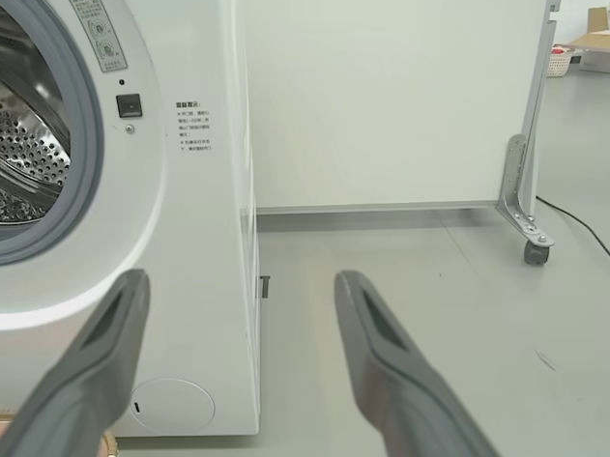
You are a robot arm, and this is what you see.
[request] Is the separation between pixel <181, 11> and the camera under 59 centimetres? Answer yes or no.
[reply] yes
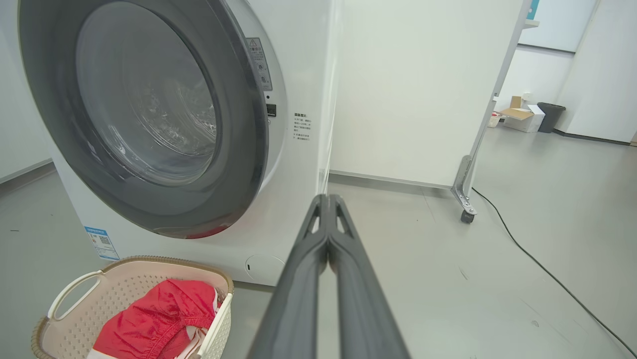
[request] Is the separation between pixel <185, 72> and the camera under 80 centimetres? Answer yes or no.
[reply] yes
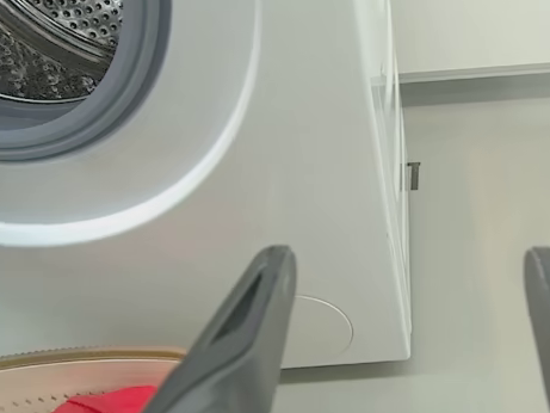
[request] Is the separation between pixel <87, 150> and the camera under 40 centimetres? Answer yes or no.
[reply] no
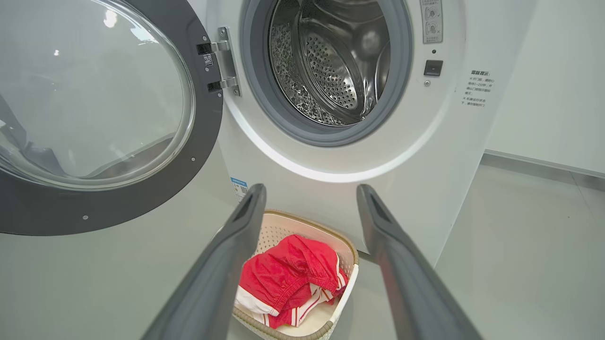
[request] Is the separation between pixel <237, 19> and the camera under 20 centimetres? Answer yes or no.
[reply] no
